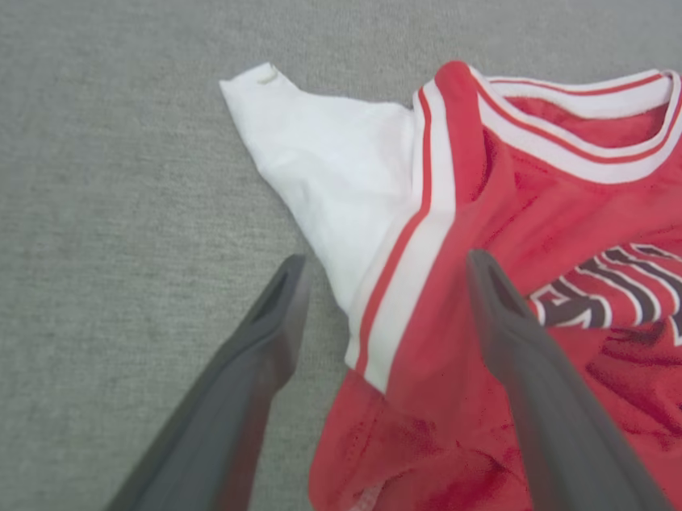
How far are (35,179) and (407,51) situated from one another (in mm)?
178

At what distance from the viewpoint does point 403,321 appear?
0.409ft

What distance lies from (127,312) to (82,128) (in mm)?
81

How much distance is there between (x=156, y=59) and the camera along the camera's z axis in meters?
0.191

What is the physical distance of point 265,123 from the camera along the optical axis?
0.569 feet

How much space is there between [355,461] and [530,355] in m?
0.083

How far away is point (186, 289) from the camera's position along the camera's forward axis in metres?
0.154

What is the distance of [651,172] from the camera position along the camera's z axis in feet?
0.588

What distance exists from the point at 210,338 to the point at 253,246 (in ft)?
0.121

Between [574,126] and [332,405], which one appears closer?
[332,405]

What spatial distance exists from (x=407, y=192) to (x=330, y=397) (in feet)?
0.267

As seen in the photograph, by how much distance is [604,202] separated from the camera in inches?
6.29

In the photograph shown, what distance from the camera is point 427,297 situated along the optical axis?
0.410 ft

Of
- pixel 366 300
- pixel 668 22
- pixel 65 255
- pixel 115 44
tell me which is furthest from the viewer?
pixel 668 22

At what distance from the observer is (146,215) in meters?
0.162

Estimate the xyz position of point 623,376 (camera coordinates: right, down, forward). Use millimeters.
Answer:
(104, 46, 133)

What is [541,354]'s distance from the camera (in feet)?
0.226

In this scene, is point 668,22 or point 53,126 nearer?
point 53,126

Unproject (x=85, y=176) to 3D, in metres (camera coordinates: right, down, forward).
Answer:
(-0.097, -0.031, 0.165)

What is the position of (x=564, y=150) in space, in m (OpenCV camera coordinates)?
(0.107, -0.051, 0.174)

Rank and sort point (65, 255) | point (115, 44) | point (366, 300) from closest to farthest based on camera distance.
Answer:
point (366, 300) → point (65, 255) → point (115, 44)

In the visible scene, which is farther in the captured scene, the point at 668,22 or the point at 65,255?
the point at 668,22

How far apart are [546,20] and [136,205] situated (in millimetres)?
271
